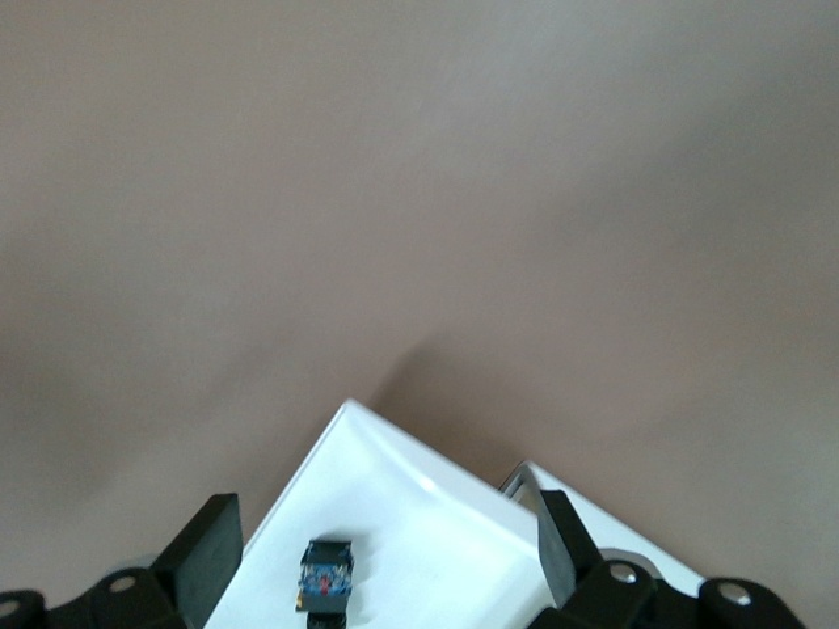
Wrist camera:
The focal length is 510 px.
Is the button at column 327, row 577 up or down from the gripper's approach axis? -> Down.
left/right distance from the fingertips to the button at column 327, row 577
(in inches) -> Left: 2.2 inches.
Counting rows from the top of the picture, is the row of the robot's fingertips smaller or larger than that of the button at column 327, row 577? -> Smaller.
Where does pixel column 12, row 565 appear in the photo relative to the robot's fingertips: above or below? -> Below.
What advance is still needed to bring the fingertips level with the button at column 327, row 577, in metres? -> 0.179 metres.
